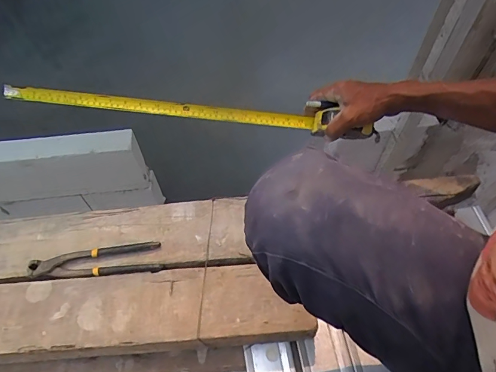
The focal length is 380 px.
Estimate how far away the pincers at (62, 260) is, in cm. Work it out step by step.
Opposite edges: (28, 275), (160, 265)
Physical size ~ 22.4 cm
Size in pixels = sqrt((160 - 28)**2 + (275 - 265)**2) = 132 px
Depth = focal length * physical size / size in pixels = 380 * 22.4 / 132 = 64.5 cm
